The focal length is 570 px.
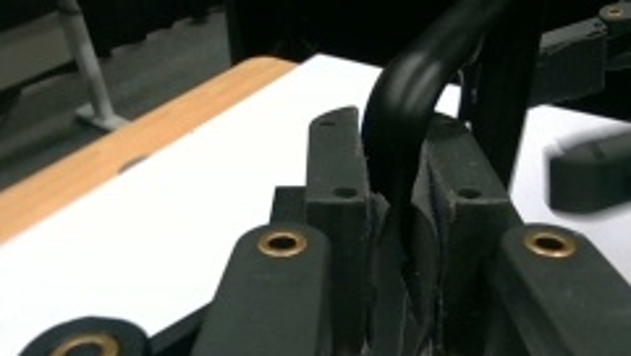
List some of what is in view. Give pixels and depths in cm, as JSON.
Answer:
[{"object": "case", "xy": [446, 37], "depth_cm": 10.8}]

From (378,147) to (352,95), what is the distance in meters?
0.476

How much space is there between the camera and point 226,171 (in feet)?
1.566

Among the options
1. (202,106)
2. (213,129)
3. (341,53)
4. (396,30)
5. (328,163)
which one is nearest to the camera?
(328,163)

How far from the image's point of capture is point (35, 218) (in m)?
0.477

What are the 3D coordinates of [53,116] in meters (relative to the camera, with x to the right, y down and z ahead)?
(-0.912, -0.215, 2.033)

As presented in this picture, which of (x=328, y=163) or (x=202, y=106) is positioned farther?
(x=202, y=106)

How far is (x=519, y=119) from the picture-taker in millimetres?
142

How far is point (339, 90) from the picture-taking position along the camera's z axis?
1.916 feet

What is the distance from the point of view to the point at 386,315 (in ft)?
0.387

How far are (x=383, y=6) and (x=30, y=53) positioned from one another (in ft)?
3.524

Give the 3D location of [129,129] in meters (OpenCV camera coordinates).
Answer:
(-0.187, -0.049, 0.587)

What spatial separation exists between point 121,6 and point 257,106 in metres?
1.992

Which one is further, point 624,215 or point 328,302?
point 624,215

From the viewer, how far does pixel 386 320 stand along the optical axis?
119mm

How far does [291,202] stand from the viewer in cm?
9.5

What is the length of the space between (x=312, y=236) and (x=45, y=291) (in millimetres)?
353

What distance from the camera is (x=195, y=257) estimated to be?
393 millimetres
